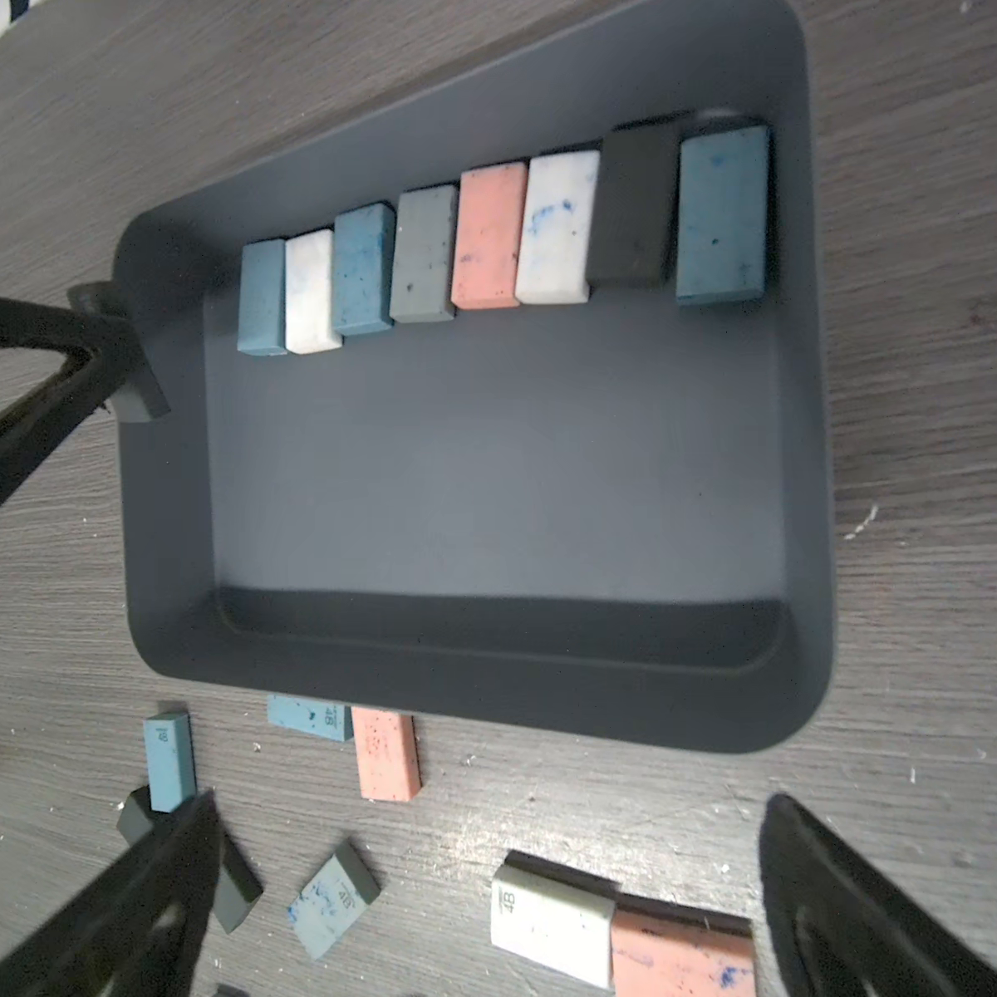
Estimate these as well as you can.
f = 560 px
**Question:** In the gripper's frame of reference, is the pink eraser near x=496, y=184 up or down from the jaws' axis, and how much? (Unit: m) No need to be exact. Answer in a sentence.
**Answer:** The gripper's vertical error to the pink eraser near x=496, y=184, expressed in its own frame, is 0.09 m up.

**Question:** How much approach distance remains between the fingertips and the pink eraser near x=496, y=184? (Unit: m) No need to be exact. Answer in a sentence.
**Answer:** To be level with the pink eraser near x=496, y=184, the gripper must still advance 0.16 m.

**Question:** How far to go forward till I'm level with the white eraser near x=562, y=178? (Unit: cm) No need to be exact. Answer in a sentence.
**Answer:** Moving straight along its axis, the tool tip reaches the level of the white eraser near x=562, y=178 after 15 cm.

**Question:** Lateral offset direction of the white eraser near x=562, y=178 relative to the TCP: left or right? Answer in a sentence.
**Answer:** To center on the white eraser near x=562, y=178, the arm must translate right.

